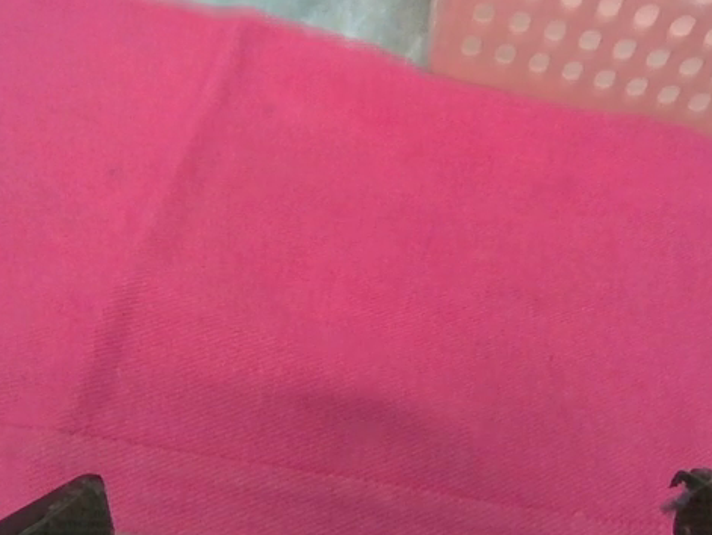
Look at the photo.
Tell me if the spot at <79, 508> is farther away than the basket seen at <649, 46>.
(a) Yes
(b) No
b

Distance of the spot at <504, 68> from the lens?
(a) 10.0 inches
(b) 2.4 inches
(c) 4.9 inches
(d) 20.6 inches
a

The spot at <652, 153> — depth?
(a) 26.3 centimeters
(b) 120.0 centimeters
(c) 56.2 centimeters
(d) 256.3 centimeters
a

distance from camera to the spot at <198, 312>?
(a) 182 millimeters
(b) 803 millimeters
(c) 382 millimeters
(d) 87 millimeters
a

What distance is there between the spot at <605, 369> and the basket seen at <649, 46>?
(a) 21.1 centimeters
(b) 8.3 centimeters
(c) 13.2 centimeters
c

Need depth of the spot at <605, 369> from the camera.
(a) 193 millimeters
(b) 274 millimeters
a

